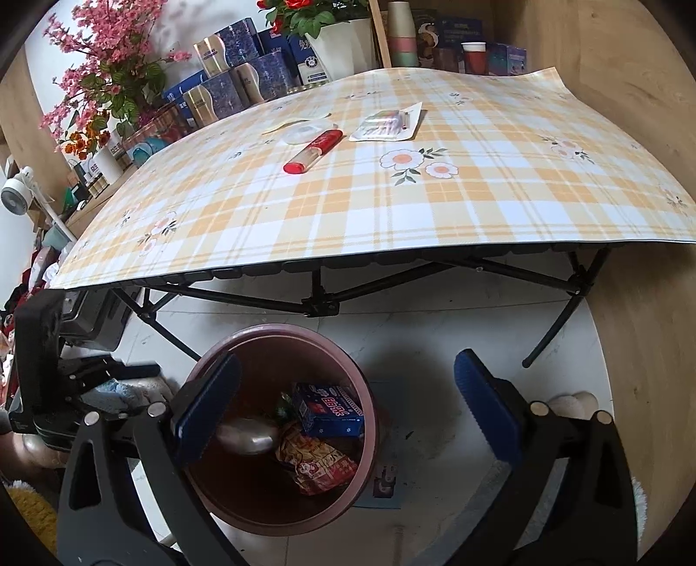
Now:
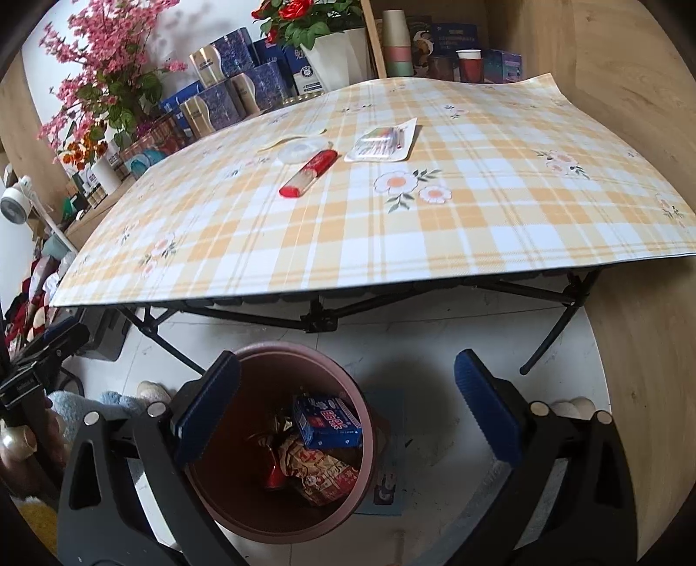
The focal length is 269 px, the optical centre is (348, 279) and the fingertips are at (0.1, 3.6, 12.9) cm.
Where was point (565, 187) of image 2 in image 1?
[571, 169]
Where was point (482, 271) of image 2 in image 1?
[491, 240]
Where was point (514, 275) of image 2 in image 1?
[523, 246]
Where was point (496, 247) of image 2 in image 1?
[504, 219]
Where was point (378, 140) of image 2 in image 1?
[383, 121]
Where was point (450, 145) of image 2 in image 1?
[456, 128]
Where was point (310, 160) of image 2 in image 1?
[315, 139]
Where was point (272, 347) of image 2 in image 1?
[272, 330]
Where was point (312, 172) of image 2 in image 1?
[317, 149]
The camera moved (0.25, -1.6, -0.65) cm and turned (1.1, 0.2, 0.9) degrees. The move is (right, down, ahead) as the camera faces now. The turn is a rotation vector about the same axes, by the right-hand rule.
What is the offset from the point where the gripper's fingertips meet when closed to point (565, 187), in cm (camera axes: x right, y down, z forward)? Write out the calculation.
In image 1: (571, 169)
Lens distortion: too large to triangulate
Depth ≈ 17.9 cm
Right of the camera ≈ 20.4 cm
Down from the camera ≈ -8.6 cm
From the fingertips = (right, down, depth) − fingertips = (20.4, -8.6, 17.9) − (0.1, 3.6, 12.9) = (20.3, -12.2, 5.0) cm
Between the fingers? no
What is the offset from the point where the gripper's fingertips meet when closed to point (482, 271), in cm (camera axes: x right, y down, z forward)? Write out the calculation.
In image 1: (491, 240)
Lens distortion: too large to triangulate
Depth ≈ 14.7 cm
Right of the camera ≈ 8.0 cm
Down from the camera ≈ -0.5 cm
From the fingertips = (right, down, depth) − fingertips = (8.0, -0.5, 14.7) − (0.1, 3.6, 12.9) = (7.9, -4.1, 1.8) cm
Between the fingers? no
